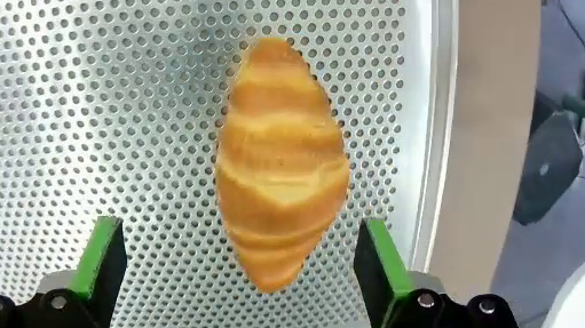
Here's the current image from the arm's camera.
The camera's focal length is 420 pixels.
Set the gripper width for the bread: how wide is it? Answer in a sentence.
The width of the bread is 65 millimetres.
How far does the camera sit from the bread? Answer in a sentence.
The camera depth at the bread is 188 millimetres.
